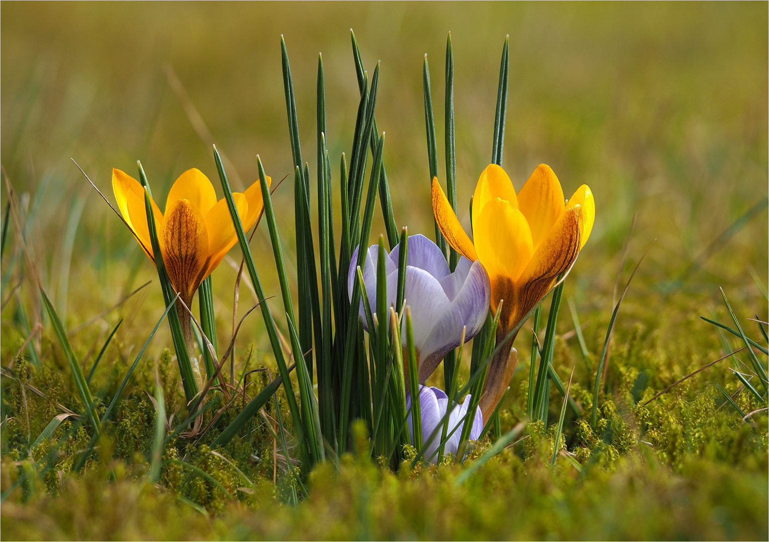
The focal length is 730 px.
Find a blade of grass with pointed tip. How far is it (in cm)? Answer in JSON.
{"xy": [260, 290], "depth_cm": 21.4}
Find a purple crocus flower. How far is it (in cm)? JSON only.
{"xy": [430, 298], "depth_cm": 20.6}
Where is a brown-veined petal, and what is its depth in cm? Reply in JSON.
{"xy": [549, 262], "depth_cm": 20.1}
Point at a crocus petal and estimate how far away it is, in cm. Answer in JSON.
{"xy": [457, 320], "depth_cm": 20.5}
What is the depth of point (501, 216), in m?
0.197
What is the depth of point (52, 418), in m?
0.247
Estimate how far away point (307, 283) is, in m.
0.220
